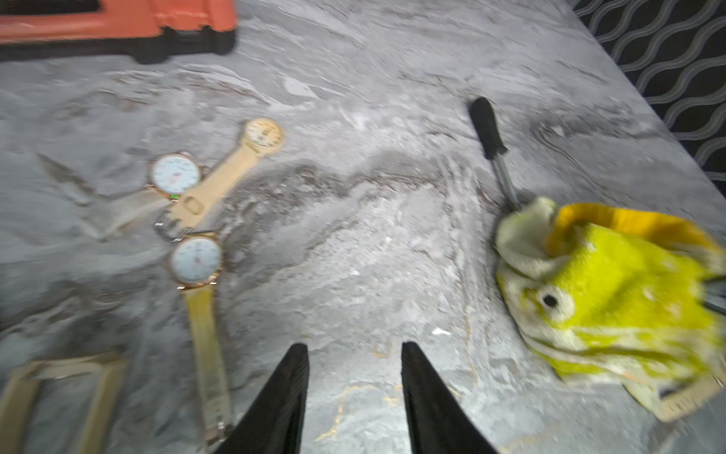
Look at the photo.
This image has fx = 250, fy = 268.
### The watches located at (196, 259), relative to the gripper: left side or right side?
left

### Please estimate how far the watches located at (196, 259) lies ahead of the gripper tips along its pointing axis. [centimeters] Roughly is fine.
about 8 centimetres

